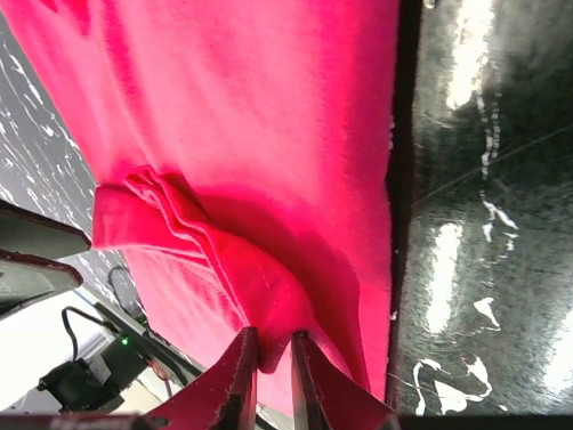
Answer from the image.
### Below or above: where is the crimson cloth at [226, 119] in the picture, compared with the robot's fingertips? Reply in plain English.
The crimson cloth at [226, 119] appears above the robot's fingertips in the picture.

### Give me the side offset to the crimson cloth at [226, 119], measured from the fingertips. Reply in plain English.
The side-to-side move that centers the gripper on the crimson cloth is 0.013 m to the left.

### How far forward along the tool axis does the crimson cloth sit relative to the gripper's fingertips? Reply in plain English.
The approach depth from the fingertips to the crimson cloth is about 0.038 m.

